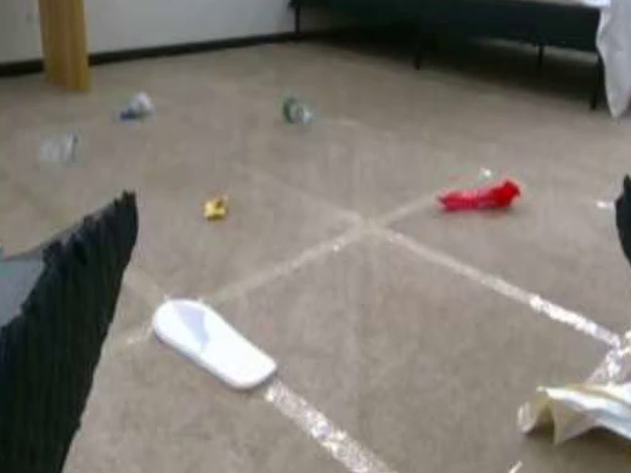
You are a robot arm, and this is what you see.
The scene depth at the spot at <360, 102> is 254.7cm.
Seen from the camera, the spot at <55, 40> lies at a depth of 257.2cm.
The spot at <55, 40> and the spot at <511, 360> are 227.9cm apart.
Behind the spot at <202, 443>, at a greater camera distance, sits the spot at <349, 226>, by 61.7cm.
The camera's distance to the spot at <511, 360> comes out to 101.8cm.
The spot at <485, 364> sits 100.9cm from the camera.
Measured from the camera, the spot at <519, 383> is 96.8cm away.
